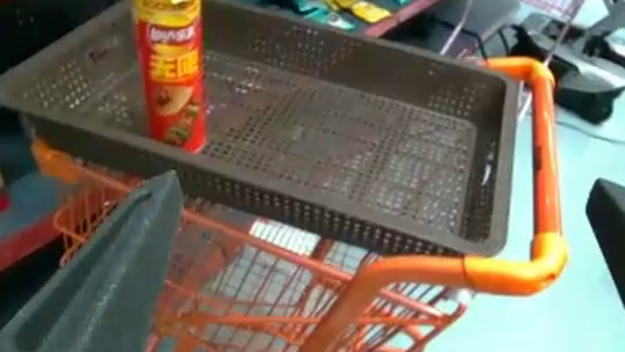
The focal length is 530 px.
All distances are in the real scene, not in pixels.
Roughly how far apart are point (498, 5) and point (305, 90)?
1809 mm

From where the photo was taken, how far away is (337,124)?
28.34 inches

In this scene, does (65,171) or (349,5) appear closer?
(65,171)

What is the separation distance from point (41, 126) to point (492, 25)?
6.319ft

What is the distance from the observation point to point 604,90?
2.01 meters

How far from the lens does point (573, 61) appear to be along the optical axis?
6.679 ft

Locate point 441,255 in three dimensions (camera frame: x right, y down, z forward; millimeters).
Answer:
(127, 78, 525)

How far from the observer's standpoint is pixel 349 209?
527 millimetres

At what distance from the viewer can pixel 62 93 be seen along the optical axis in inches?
26.12

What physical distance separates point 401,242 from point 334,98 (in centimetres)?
30.1

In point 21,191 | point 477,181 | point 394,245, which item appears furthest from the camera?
point 21,191

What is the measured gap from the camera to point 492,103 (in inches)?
28.95

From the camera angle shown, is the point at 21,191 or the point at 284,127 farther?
the point at 21,191

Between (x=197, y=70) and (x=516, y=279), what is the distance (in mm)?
394

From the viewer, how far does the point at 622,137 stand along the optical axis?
2.11 meters

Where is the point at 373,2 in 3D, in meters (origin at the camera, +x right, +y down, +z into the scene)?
(0.169, -0.486, 1.533)

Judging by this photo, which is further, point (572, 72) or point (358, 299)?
point (572, 72)

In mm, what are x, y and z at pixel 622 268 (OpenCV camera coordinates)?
(63, 19, 105)

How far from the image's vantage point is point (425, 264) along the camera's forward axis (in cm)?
50.2

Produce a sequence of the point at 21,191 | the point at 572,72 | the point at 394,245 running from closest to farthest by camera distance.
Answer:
1. the point at 394,245
2. the point at 21,191
3. the point at 572,72

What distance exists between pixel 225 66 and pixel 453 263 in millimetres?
452

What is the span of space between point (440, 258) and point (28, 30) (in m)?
0.85

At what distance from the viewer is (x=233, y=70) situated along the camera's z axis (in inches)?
30.54
